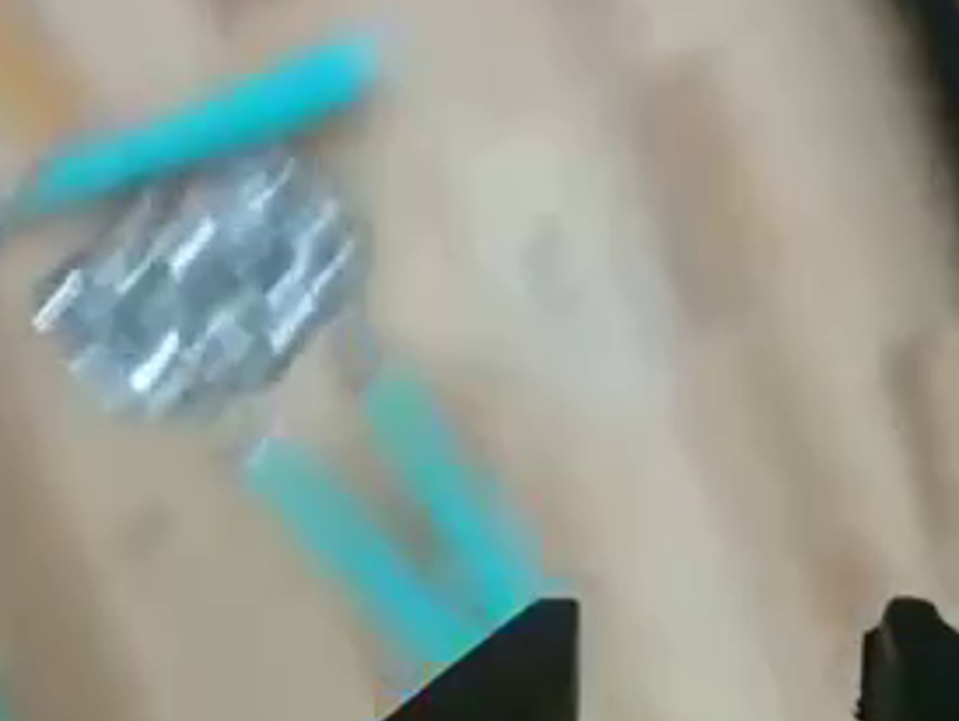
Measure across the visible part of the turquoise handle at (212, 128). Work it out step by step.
True span ≈ 12.1 cm
Endpoints: (19, 207), (375, 62)
Apparent span = √((375 - 19)² + (207 - 62)²) = 384 px
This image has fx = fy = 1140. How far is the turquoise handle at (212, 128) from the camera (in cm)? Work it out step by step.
Depth = focal length · true span / apparent span = 1140 · 12.1 / 384 = 35.9 cm
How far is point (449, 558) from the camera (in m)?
0.379
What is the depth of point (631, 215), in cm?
38.3
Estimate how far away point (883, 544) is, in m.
0.401
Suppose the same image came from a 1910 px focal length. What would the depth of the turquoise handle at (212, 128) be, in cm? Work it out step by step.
Depth = focal length · true span / apparent span = 1910 · 12.1 / 384 = 60.2 cm
